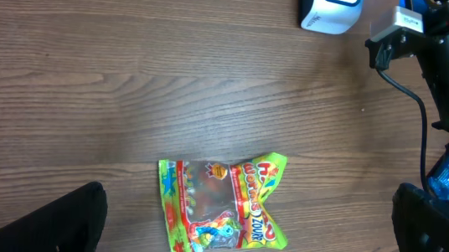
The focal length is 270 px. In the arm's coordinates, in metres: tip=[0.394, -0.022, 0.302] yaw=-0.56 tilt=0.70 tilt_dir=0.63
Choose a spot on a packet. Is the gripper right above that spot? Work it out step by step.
Packet: pixel (215, 192)
Where the gripper would land: (182, 164)
Offset right in the picture ~ 0.043 m
Offset up in the picture ~ -0.036 m
Picture right, in the arm's axes = (cos(yaw), sin(yaw)) = (cos(-0.56), sin(-0.56)) = (0.847, -0.531)
Picture up, in the arm's axes = (-sin(yaw), cos(yaw)) = (0.531, 0.847)
Move = offset right * picture right + offset up * picture up = 0.043 * (0.847, -0.531) + (-0.036) * (0.531, 0.847) = (0.017, -0.053) m
Goal = tip + move = (0.394, -0.022) + (0.017, -0.053) = (0.411, -0.075) m
Distance to move = sqrt(0.017**2 + (-0.053)**2) = 0.056 m
Lined up (within 0.02 m)? 0.056 >= 0.02, so no
